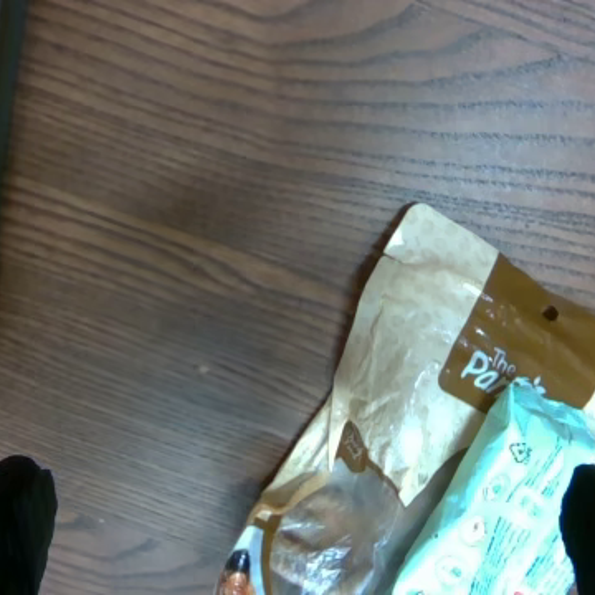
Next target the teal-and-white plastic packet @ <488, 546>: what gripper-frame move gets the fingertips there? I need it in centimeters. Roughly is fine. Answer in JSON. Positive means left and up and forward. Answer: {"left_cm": -8, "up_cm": -11, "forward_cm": 8}
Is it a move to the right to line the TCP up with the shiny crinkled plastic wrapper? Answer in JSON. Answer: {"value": true}
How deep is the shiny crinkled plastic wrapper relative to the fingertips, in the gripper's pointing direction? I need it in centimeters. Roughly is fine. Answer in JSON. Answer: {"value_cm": 12}
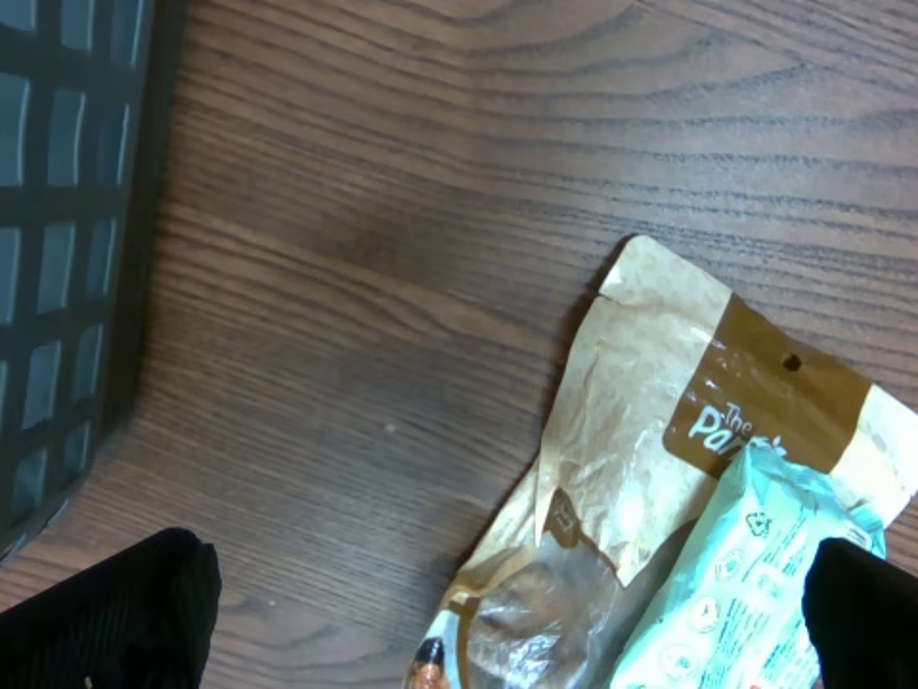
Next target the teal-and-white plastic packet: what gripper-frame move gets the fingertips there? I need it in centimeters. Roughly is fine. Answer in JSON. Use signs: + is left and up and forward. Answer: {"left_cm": -8, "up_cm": -11, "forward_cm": 8}
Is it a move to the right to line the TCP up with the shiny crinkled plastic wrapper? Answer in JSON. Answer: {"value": true}
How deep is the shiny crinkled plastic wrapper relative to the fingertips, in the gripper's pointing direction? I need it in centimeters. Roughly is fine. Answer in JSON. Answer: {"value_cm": 12}
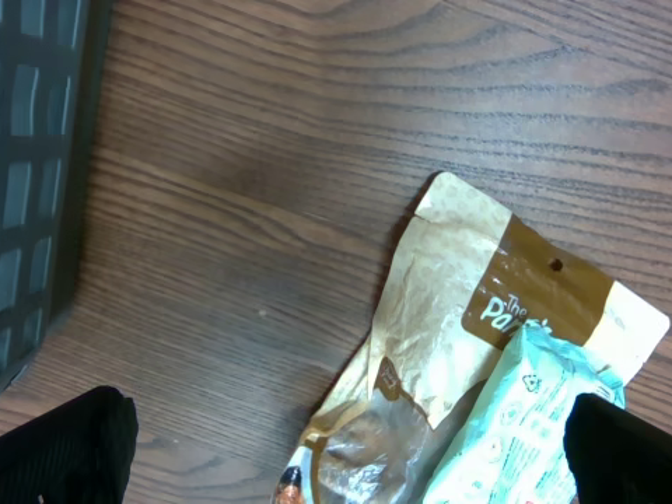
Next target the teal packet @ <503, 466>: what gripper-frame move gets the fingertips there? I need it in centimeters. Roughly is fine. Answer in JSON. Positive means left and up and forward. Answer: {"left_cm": -8, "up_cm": -11, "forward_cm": 8}
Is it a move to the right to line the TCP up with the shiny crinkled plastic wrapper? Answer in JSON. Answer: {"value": true}
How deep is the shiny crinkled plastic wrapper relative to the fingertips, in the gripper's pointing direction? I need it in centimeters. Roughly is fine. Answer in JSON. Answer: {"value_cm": 12}
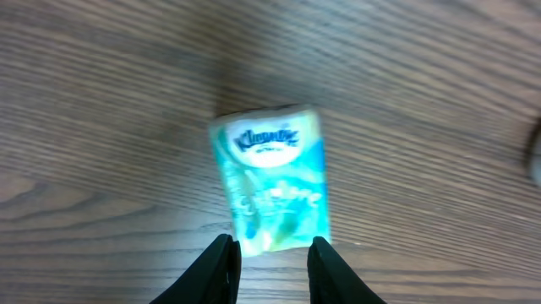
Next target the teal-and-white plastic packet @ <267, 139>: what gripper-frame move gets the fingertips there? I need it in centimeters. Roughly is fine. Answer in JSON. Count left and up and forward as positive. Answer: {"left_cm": 0, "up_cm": 2, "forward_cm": 5}
